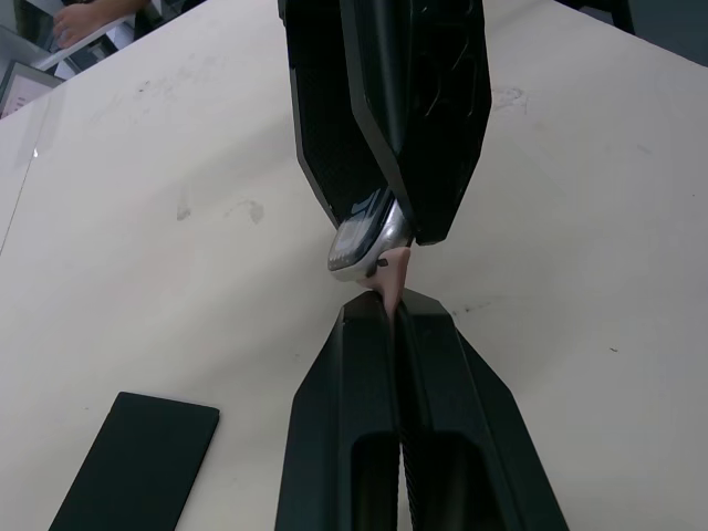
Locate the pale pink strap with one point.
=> <395, 277>
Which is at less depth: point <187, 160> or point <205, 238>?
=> Looks like point <205, 238>.
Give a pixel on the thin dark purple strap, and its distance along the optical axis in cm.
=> The camera can't see the thin dark purple strap from here.
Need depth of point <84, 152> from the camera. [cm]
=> Close to 37.7 cm.
